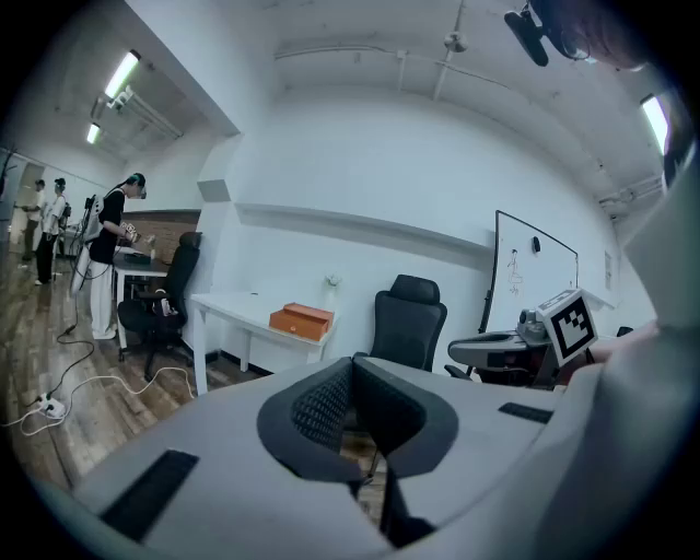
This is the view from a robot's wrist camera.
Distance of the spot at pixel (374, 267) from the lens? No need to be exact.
~130 cm
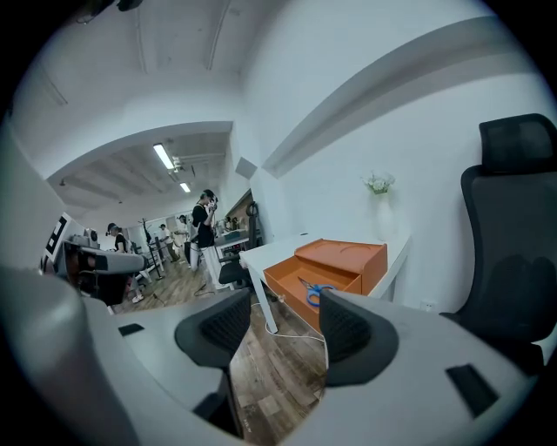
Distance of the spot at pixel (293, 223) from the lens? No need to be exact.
~138 cm
